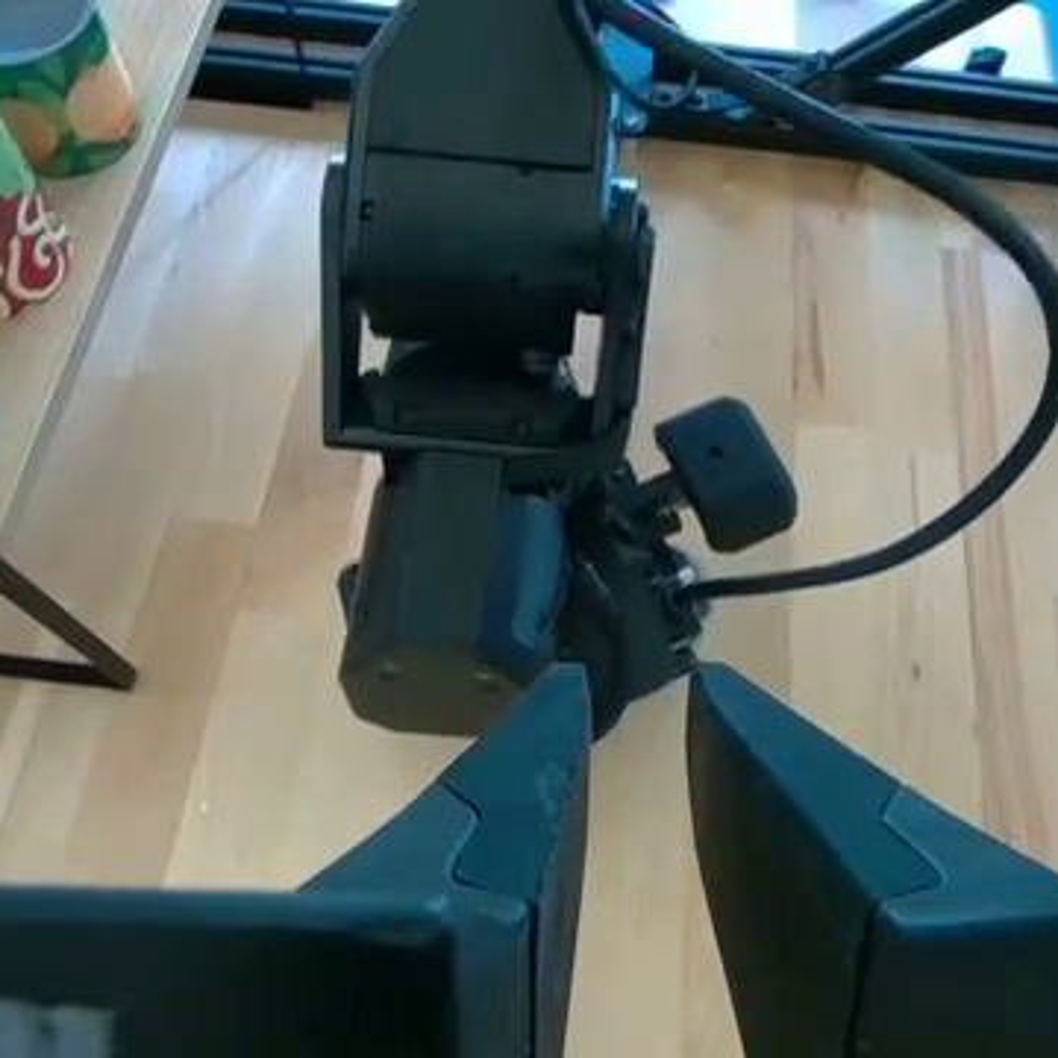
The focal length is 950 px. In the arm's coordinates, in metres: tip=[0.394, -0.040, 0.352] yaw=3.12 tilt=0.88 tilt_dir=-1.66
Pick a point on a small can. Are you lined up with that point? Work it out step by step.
Small can: pixel (60, 69)
Spot straight below the gripper: (507, 990)
Error right in the image ≈ -0.189 m
Error up in the image ≈ 0.304 m
Image right, in the arm's axes = (cos(yaw), sin(yaw)) = (cos(3.12), sin(3.12)) = (-1.000, 0.022)
Image up, in the arm's axes = (-sin(yaw), cos(yaw)) = (-0.022, -1.000)
Move = error right × image right + error up × image up = -0.189 × (-1.000, 0.022) + 0.304 × (-0.022, -1.000) = (0.182, -0.308) m
New position = tip + move = (0.394, -0.040) + (0.182, -0.308) = (0.576, -0.348) m
Length of the move = √(0.182² + (-0.308)²) = 0.358 m
Lined up (within 0.02 m)? 0.358 ≥ 0.02, so no
